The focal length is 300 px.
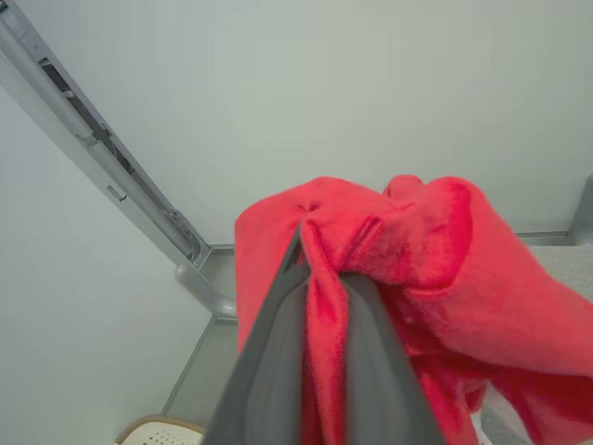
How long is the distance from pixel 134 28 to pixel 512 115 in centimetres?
66.6

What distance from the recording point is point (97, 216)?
1.719ft

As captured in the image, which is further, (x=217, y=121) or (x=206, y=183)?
(x=206, y=183)

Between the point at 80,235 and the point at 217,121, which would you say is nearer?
the point at 80,235

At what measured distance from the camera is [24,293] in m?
0.438

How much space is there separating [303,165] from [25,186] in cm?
46.7

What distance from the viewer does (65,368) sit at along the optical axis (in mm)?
491

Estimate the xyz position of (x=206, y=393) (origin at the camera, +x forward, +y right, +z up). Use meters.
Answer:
(0.664, -0.194, -0.368)

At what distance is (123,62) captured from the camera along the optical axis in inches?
23.39

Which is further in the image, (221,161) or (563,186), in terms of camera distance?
(221,161)

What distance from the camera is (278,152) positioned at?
652mm

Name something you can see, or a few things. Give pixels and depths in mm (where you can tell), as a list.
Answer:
- pale wall (351, 81): 497 mm
- red garment (474, 297)
- grey rail (84, 130)

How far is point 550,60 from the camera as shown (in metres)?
0.384

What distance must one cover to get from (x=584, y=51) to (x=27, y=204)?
2.632 ft

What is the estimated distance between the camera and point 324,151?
2.025 ft

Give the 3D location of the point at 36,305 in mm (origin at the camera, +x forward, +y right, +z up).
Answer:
(451, -381, -122)

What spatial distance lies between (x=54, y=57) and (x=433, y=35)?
29.05 inches

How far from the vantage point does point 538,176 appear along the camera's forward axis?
0.504m
